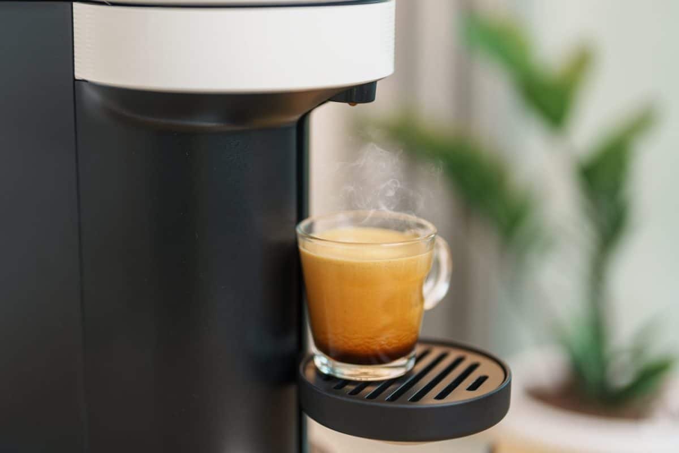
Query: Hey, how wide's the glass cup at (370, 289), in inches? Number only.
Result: 3.0
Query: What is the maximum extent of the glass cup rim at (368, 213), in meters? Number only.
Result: 0.065
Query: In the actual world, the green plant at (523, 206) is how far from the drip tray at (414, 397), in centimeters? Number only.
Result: 83.9
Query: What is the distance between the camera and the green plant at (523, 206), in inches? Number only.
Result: 55.6
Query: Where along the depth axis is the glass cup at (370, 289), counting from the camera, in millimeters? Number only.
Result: 594
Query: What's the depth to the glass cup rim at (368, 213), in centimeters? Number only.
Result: 64.1
